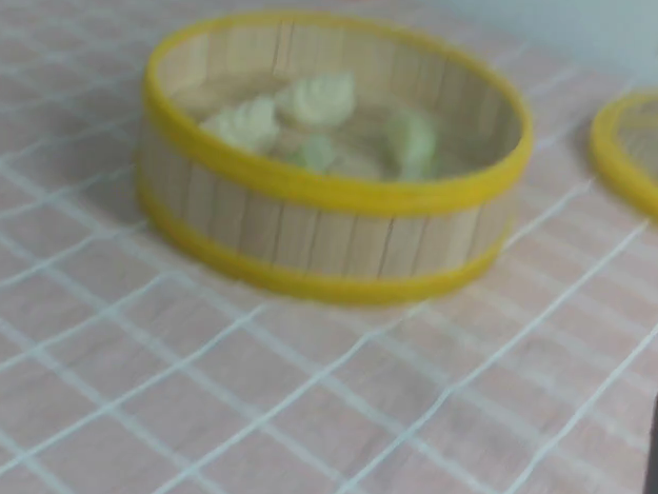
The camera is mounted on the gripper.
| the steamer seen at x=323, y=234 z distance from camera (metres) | 0.439 |
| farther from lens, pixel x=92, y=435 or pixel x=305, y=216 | pixel x=305, y=216 |
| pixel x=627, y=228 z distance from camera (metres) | 0.558 |
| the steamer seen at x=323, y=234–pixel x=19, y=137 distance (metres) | 0.212 |
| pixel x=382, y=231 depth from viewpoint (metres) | 0.442 |
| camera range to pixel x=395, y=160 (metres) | 0.521 |
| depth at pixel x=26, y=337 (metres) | 0.414 |
